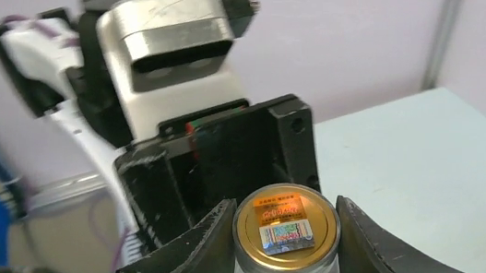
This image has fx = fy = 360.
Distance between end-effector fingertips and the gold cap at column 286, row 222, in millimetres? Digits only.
16
